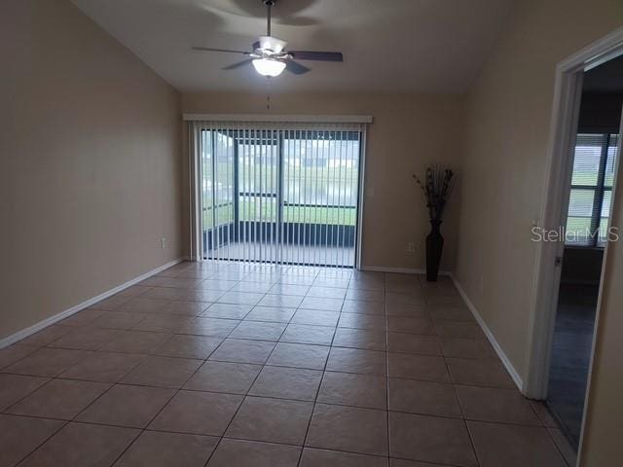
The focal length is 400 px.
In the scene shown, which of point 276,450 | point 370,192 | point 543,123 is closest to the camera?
point 276,450

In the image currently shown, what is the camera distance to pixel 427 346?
3.21m

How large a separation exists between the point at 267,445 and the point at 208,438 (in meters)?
0.31

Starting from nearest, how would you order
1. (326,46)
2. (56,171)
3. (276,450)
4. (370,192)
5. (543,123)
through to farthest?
(276,450) < (543,123) < (56,171) < (326,46) < (370,192)

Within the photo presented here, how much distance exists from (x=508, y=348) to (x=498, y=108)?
6.66 ft

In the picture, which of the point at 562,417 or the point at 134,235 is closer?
the point at 562,417

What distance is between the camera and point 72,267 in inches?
145

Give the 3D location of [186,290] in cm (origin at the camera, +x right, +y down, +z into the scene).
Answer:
(-143, 65, 458)

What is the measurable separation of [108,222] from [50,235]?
2.61ft

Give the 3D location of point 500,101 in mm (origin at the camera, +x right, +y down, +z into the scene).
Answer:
(1631, -1136, 3451)

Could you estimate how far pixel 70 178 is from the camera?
360cm

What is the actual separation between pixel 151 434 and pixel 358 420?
110 cm

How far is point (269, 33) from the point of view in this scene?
330 centimetres

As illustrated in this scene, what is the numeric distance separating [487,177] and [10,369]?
414 cm

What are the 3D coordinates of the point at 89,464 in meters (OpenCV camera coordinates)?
(-1.03, 1.07, 1.86)

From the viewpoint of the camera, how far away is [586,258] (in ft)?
17.5

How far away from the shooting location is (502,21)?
11.4ft

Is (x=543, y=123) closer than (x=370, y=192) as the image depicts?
Yes

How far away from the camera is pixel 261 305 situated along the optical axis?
411cm

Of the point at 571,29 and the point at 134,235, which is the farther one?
the point at 134,235

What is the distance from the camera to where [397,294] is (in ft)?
15.2

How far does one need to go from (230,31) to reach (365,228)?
2.98 m

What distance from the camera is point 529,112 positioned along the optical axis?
273 centimetres
